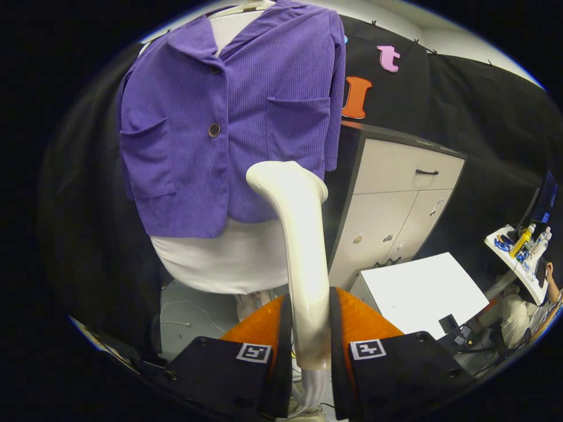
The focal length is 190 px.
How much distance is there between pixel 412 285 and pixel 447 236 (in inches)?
34.54

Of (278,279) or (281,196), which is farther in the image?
(278,279)

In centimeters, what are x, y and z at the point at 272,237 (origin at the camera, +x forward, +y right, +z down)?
(38.3, -1.8, 6.0)

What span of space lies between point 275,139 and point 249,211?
0.143m

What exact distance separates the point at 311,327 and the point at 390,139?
16.27 inches

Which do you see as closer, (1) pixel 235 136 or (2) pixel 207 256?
(1) pixel 235 136

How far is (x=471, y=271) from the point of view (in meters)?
0.792

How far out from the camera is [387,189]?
0.431 m

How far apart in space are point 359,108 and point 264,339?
1.175 m

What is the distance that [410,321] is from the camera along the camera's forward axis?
15.92 inches

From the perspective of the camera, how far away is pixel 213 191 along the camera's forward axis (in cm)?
29.4

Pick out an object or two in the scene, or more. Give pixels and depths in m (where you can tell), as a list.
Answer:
- purple corduroy jacket (226, 123): 0.246 m
- white cabinet (396, 205): 0.482 m
- white mannequin torso (226, 261): 0.398 m
- low white table (425, 290): 0.498 m
- desk (516, 266)
- white garment steamer (299, 234): 0.139 m

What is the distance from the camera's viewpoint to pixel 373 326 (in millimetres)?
78

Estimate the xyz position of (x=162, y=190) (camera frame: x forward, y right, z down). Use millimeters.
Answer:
(284, -206, -41)

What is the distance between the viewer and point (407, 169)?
0.401 metres

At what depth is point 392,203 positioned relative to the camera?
1.546ft

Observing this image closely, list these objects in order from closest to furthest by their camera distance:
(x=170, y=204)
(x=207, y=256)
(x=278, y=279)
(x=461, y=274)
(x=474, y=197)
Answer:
(x=170, y=204), (x=207, y=256), (x=278, y=279), (x=461, y=274), (x=474, y=197)

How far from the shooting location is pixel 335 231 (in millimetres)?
490
